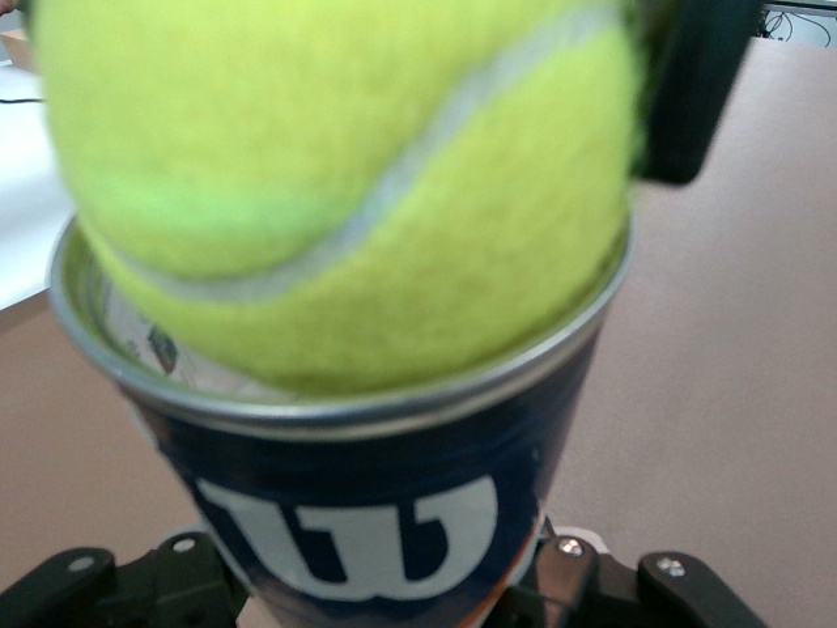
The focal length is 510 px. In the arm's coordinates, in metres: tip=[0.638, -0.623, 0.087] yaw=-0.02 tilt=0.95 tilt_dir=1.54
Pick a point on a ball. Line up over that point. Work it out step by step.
Ball: pixel (353, 183)
Spot straight below the gripper: (399, 609)
Gap right in the picture: about 0.003 m
Gap up in the picture: about -0.035 m, ignoring height (the point only appears above the landing spot because of the viewpoint)
Picture right, in the arm's axes = (cos(yaw), sin(yaw)) = (cos(-0.02), sin(-0.02)) = (1.000, -0.020)
Picture up, in the arm's axes = (-sin(yaw), cos(yaw)) = (0.020, 1.000)
Move = gap right * picture right + gap up * picture up = 0.003 * (1.000, -0.020) + (-0.035) * (0.020, 1.000) = (0.002, -0.035) m
New position = tip + move = (0.638, -0.623) + (0.002, -0.035) = (0.640, -0.658) m
Length of the move = sqrt(0.002^2 + (-0.035)^2) = 0.035 m
Lined up already (within 0.02 m)? 0.035 >= 0.02, so no
